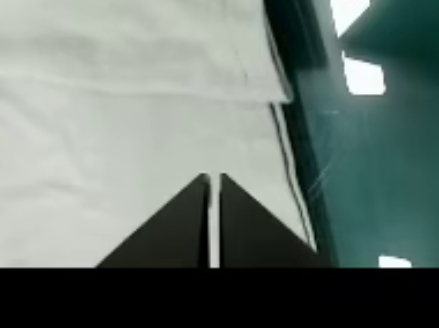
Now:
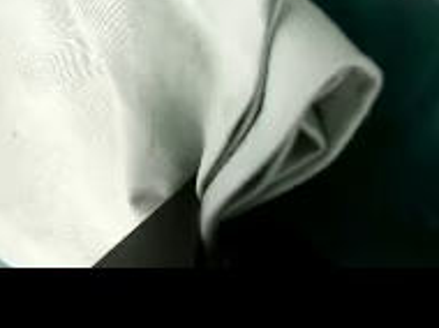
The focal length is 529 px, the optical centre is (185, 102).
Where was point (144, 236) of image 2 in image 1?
on the gripper
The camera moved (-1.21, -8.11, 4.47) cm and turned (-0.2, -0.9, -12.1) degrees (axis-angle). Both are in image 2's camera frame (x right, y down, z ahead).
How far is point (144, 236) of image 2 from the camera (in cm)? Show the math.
Same point in image 1: it moves with the camera, so can't triangulate
Estimated depth ≈ 14.3 cm
